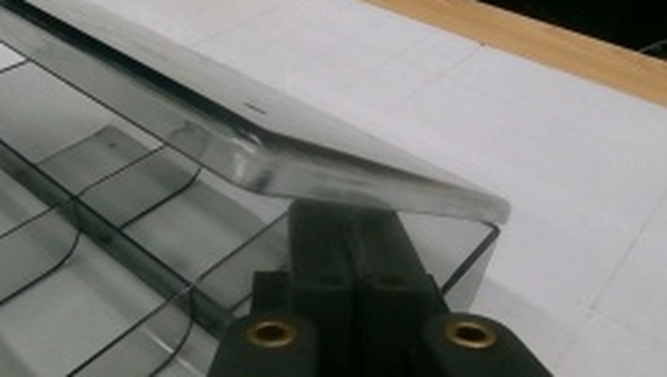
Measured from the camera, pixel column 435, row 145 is 27.2 cm away.
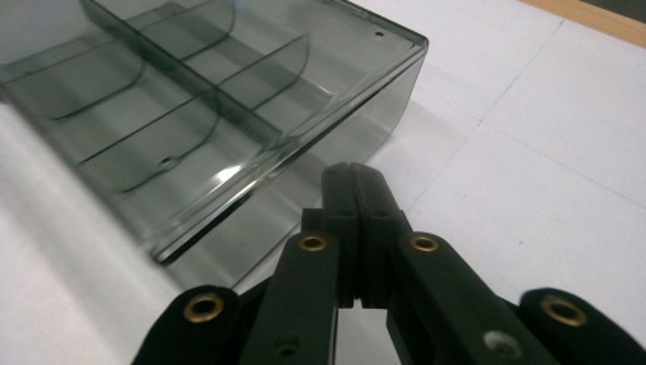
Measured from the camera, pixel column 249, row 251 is 10.8 cm away.
